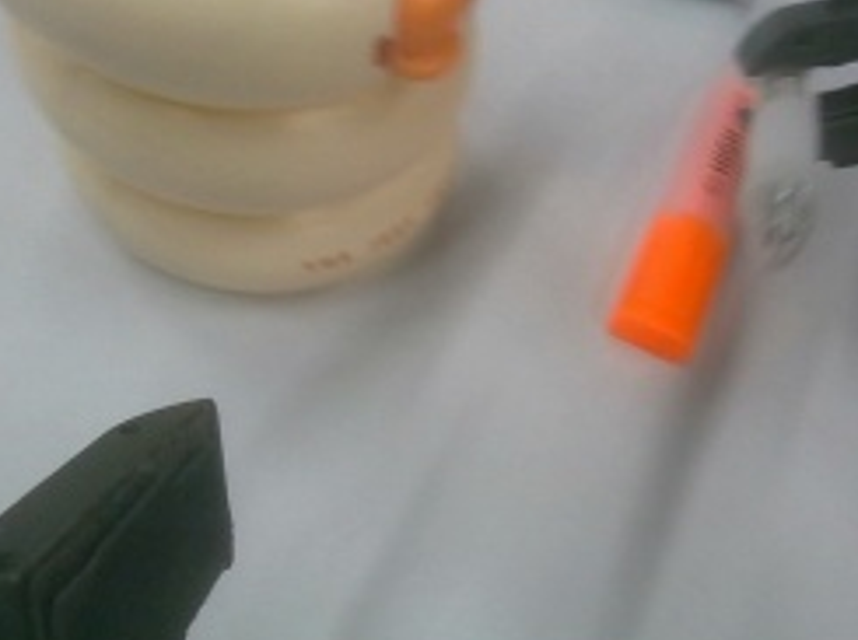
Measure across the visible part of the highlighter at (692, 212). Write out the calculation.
Actual size ≈ 2.2 cm
Endpoints: (664, 201), (732, 228)
Apparent size = √((732 − 664)² + (228 − 201)²) = 73 px
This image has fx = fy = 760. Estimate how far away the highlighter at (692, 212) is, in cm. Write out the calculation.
Depth = focal length × actual size ÷ apparent size = 760 × 2.2 ÷ 73 = 22.9 cm
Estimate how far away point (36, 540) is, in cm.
6.1
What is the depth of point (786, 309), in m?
0.232
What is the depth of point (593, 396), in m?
0.209
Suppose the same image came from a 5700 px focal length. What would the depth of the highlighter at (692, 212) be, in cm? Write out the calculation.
Depth = focal length × actual size ÷ apparent size = 5700 × 2.2 ÷ 73 = 171.8 cm
